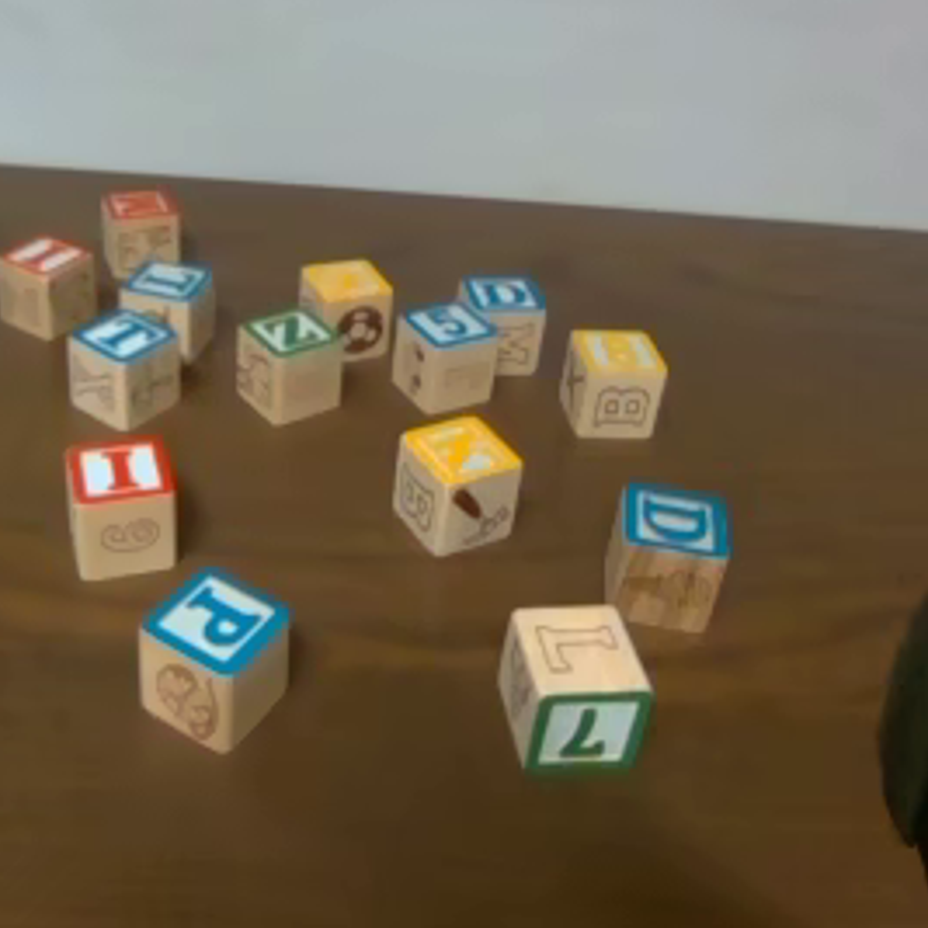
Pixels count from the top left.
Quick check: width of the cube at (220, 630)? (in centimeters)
4.2 centimeters

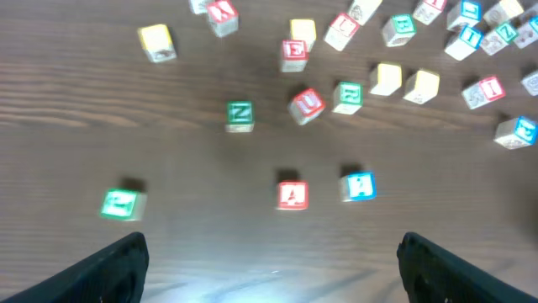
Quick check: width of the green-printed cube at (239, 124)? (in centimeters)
3.0 centimeters

